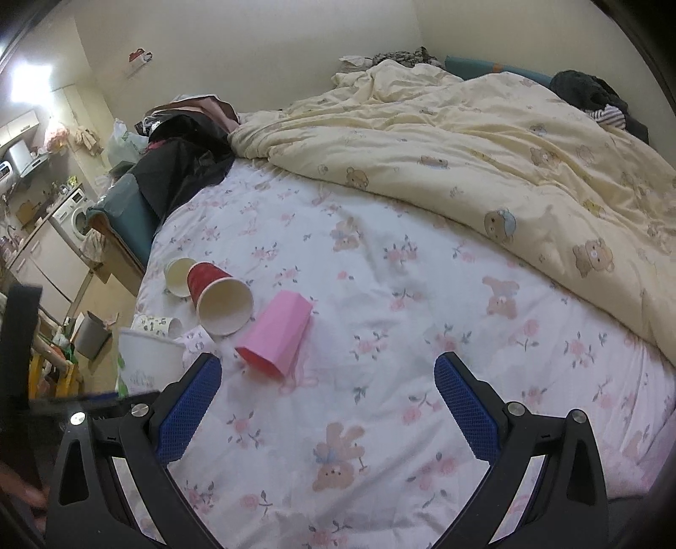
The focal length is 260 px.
**Guess how far the surface at <489, 128> is from the lens. Tell me briefly.**
44.4 cm.

**Need to know if the surface at <217, 81> is further from the camera than the surface at <445, 159>.**
Yep

**How far are the surface at <514, 149> and the surface at <445, 159> from each other? Tell me briefly.**
Approximately 18.3 cm.

**What's the range from the camera to the surface at <181, 330>? Tell me briefly.**
37.3 cm or so.

**Work out how far the surface at <308, 101> is from the camera's viewpoint. Tell me briefly.**
About 106.5 cm from the camera.

**From this vantage point, how far off is the surface at <514, 149>? Tell me briefly.**
Looks like 38.6 cm.

**I'm wondering how far the surface at <489, 128> is from the surface at <308, 101>. Tell me briefly.**
Straight line: 94.5 cm.

